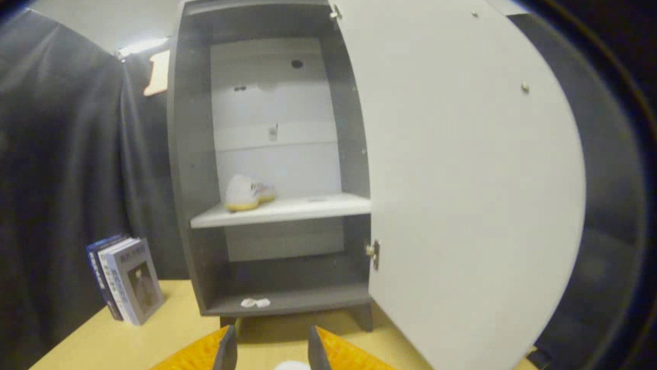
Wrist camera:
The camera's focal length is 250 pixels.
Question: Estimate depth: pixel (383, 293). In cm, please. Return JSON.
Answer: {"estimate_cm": 39.9}

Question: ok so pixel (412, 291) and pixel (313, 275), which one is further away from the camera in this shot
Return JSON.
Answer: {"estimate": "pixel (313, 275)"}

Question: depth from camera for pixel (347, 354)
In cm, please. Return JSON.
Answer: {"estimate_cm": 9.4}

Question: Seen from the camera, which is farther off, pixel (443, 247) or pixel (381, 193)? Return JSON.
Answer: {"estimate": "pixel (381, 193)"}

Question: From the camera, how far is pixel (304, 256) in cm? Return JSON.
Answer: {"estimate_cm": 67.6}

